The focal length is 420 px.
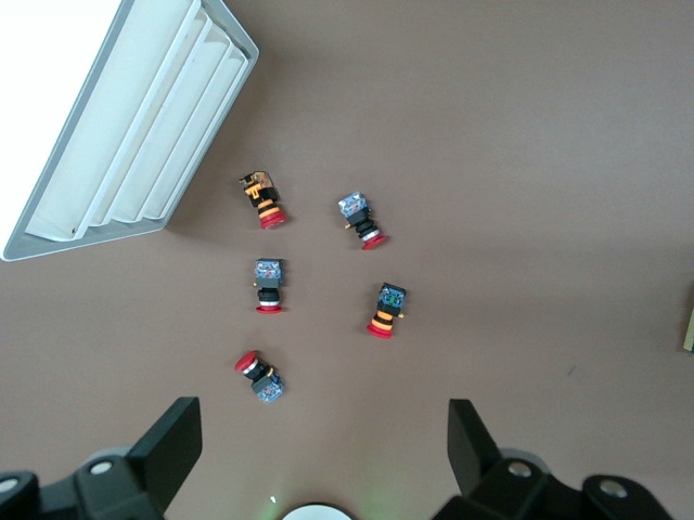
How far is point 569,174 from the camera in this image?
590 millimetres

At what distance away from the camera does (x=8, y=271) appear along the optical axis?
63.6 centimetres

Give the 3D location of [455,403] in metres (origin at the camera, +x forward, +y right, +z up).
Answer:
(0.143, 0.036, -0.048)

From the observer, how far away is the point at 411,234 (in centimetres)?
61.1

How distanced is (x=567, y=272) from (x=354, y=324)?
0.325 m

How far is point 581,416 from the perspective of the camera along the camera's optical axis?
2.150 feet

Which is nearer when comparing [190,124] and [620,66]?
[190,124]

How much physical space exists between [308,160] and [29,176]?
340 mm

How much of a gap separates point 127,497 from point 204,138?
54.9cm

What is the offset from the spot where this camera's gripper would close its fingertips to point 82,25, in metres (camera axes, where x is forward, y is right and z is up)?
(0.139, -0.184, 0.236)

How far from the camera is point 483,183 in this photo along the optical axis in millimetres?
595

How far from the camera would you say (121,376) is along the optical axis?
2.176ft

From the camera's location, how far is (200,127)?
0.541m

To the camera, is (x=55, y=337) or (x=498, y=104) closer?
(x=498, y=104)

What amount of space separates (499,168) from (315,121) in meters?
0.267

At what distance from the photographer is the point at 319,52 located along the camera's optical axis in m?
0.569

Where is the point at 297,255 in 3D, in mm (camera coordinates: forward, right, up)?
(621, -78, 14)

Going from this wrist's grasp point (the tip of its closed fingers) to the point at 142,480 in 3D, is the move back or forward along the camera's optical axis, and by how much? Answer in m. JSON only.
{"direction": "back", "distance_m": 0.053}

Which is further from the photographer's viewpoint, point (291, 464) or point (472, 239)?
point (291, 464)

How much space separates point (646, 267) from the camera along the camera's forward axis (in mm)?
611

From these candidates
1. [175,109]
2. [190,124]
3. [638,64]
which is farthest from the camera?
[638,64]

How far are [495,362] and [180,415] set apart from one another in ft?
1.929

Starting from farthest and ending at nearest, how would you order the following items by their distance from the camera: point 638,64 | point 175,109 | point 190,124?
point 638,64, point 190,124, point 175,109

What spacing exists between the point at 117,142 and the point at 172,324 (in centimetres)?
33.3

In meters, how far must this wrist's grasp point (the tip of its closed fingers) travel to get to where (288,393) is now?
0.524

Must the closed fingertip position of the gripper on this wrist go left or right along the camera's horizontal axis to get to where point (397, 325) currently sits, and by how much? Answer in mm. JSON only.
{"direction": "right", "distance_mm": 81}

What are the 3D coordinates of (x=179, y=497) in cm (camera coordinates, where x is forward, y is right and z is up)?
(70.1, -28.7, -39.2)
